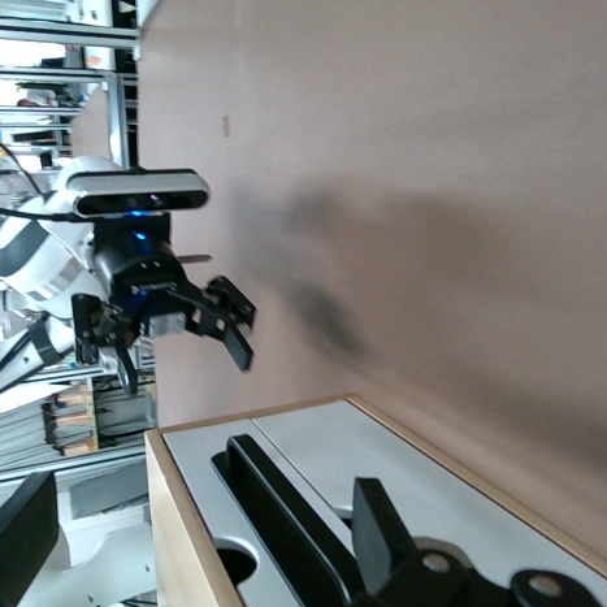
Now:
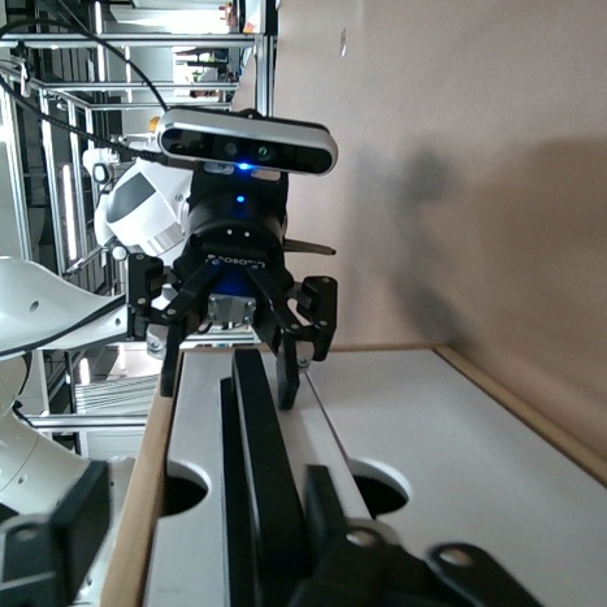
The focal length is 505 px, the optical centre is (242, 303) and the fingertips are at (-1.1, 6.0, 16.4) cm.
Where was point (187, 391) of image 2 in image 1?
[189, 473]
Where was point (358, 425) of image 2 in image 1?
[324, 476]
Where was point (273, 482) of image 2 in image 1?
[317, 531]
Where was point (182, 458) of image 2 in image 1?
[221, 532]
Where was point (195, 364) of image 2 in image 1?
[178, 444]
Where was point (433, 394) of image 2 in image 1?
[359, 439]
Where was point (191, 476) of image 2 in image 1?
[236, 547]
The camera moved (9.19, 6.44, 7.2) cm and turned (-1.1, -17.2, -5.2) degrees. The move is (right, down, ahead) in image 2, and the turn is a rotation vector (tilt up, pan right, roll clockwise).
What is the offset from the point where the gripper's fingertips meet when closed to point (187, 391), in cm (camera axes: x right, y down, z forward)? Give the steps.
Same point in image 1: (189, 473)
Lens distortion: small
With the camera's turn undone = (189, 473) rotated by (1.1, 17.2, 5.2) degrees = (327, 465)
Disparity in x = 327 - 187 = 140 px
Pixels from centre = 327 - 242 = 85 px
Depth = (focal length · move right - pixels from centre · move ahead) / disparity = (505 · 9.19 - 85 · 7.2) / 140 = (4640.95 - 612) / 140 = 4028.95 / 140 = 28.8 cm
Right of the camera = (x - centre x) · depth / focal length = (187 - 242) · 28.8 / 505 = -3.1 cm
Down from the camera = (y - centre y) · depth / focal length = (391 - 303) · 28.8 / 505 = 5.0 cm
Offset = (right, down, depth) - fingertips = (-3.1, 5.0, 28.8) - (-1.1, 6.0, 16.4) = (-2.0, -1.0, 12.4) cm
Between the fingers? no
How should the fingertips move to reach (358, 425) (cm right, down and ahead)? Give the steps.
Same point in image 1: (324, 476)
Lens distortion: small
With the camera's turn undone = (324, 476) rotated by (1.1, 17.2, 5.2) degrees = (473, 496)
Disparity in x = 473 - 358 = 115 px
Pixels from centre = 473 - 242 = 231 px
Depth = (focal length · move right - pixels from centre · move ahead) / disparity = (505 · 9.19 - 231 · 7.2) / 115 = (4640.95 - 1663.2) / 115 = 2977.75 / 115 = 25.9 cm
Right of the camera = (x - centre x) · depth / focal length = (358 - 242) · 25.9 / 505 = 5.9 cm
Down from the camera = (y - centre y) · depth / focal length = (425 - 303) · 25.9 / 505 = 6.3 cm
Offset = (right, down, depth) - fingertips = (5.9, 6.3, 25.9) - (-1.1, 6.0, 16.4) = (7.0, 0.3, 9.5) cm
Between the fingers? no
